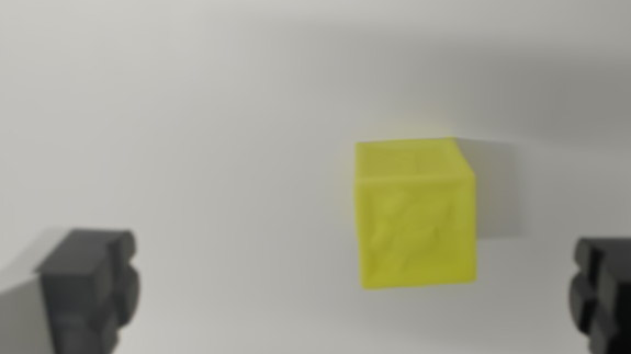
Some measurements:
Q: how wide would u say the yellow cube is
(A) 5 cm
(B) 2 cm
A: A
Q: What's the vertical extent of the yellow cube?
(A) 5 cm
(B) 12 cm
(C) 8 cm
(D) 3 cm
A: A
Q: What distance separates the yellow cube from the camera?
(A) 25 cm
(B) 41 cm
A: A
